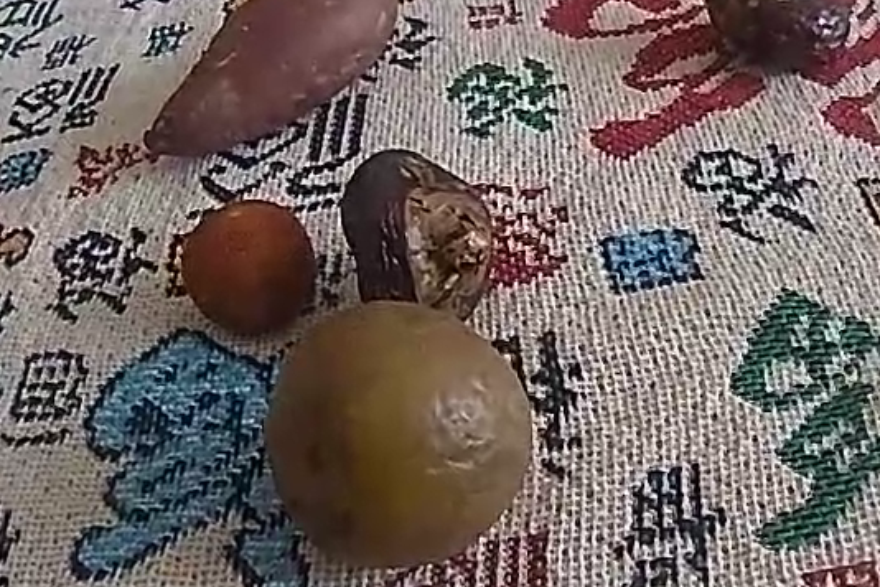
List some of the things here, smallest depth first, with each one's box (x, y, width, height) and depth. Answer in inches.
- brown round fruit: [265, 300, 269, 269]; 6.5 in
- dark brown dried date: [339, 150, 157, 170]; 8.4 in
- brown round fruit: [178, 200, 140, 138]; 8.9 in

